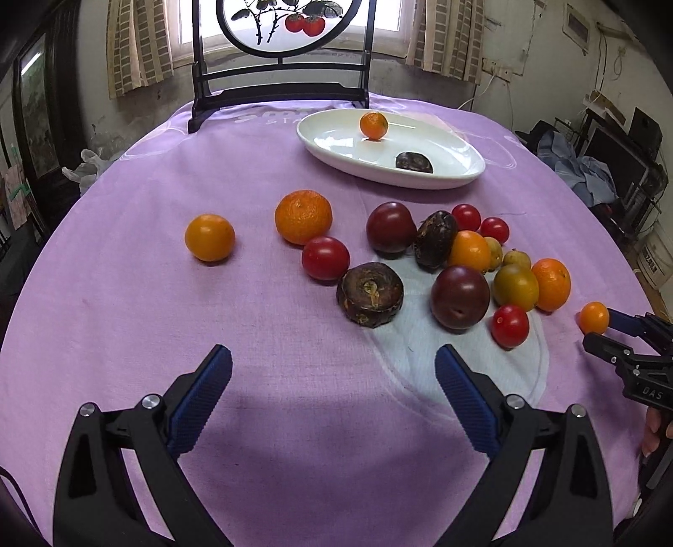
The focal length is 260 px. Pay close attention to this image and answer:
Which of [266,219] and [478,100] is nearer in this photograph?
[266,219]

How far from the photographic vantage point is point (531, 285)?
14.7cm

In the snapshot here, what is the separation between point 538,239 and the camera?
0.769ft

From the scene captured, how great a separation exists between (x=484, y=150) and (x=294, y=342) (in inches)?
18.52

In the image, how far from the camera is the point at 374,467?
104mm

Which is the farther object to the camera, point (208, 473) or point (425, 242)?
point (425, 242)

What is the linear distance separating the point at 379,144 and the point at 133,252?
33.5 centimetres

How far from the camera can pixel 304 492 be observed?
95mm

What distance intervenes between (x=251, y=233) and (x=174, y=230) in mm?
78

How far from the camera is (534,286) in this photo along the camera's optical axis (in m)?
0.148

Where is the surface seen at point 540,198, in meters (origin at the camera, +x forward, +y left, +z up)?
(0.296, -0.327, 0.123)

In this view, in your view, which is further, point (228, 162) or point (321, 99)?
point (321, 99)

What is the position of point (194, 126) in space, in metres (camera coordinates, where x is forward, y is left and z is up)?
(0.388, 0.269, 0.292)

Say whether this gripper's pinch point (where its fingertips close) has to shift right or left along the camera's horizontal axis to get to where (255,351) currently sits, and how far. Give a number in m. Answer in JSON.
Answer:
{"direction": "left", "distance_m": 0.045}

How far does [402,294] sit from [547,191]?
0.406 metres

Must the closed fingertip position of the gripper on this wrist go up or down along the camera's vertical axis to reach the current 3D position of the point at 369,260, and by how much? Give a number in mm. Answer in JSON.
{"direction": "up", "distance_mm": 48}

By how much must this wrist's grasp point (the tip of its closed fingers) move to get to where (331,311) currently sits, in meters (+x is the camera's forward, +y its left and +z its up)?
(0.034, 0.001, 0.013)

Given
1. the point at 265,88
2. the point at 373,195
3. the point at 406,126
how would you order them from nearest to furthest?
the point at 373,195, the point at 406,126, the point at 265,88

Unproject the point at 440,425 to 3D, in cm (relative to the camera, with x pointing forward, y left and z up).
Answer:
(11.8, -6.0, -8.2)

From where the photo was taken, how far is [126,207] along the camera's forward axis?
22.2cm

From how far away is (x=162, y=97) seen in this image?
0.782 m

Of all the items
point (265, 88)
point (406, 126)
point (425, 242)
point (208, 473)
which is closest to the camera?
point (208, 473)

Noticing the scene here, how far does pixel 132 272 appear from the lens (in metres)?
0.170

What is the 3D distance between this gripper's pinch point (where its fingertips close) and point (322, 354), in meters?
0.019

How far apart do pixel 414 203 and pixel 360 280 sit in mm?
136

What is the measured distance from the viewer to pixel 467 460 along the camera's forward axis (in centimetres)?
10.2

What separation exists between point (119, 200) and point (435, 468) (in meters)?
0.395
